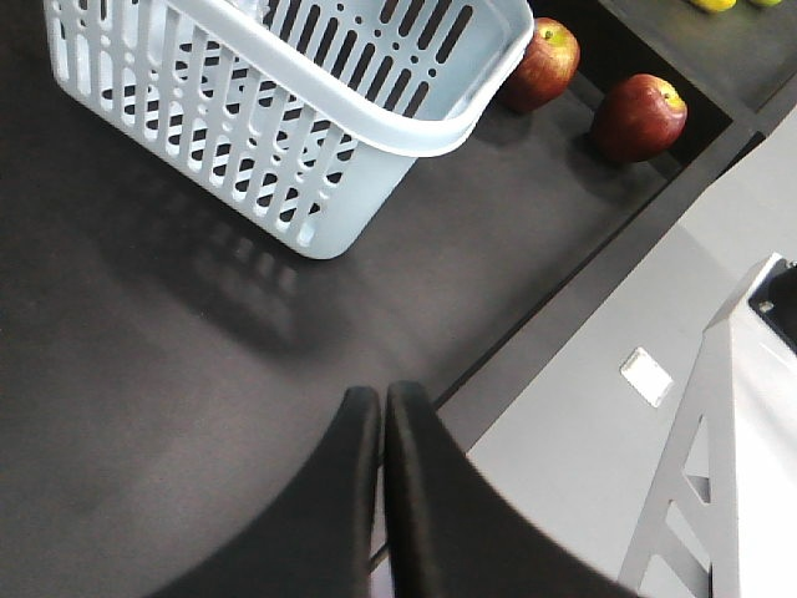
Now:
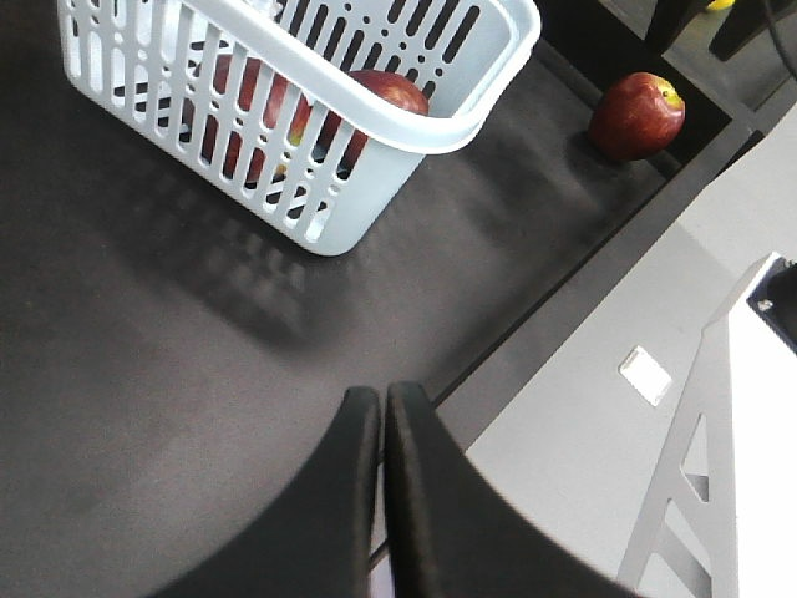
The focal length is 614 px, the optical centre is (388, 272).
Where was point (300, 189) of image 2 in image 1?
[291, 192]
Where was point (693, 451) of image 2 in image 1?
[693, 457]
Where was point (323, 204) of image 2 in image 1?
[314, 207]
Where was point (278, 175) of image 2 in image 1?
[268, 177]
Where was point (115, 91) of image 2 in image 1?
[103, 94]
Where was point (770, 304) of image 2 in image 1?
[771, 305]
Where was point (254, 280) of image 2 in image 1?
[247, 285]
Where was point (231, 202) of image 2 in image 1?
[221, 205]
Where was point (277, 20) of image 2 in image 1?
[265, 23]
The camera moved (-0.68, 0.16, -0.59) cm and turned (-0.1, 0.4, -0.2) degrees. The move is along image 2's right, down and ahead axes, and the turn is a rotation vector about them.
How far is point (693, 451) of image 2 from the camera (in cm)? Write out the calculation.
Same point in image 1: (693, 457)
Lens distortion: small
Corrected for the turn = (693, 457) rotated by (0.1, -0.4, 0.2) degrees = (687, 456)
Parallax in x = 687 - 693 = -6 px, too small to triangulate
Depth by eye: about 45.2 cm
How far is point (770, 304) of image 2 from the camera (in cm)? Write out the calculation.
Same point in image 1: (771, 305)
Lens distortion: small
Corrected for the turn = (771, 305) rotated by (0.1, -0.4, 0.2) degrees = (765, 305)
Parallax in x = 765 - 770 = -5 px, too small to triangulate
Depth by eye: about 43.3 cm
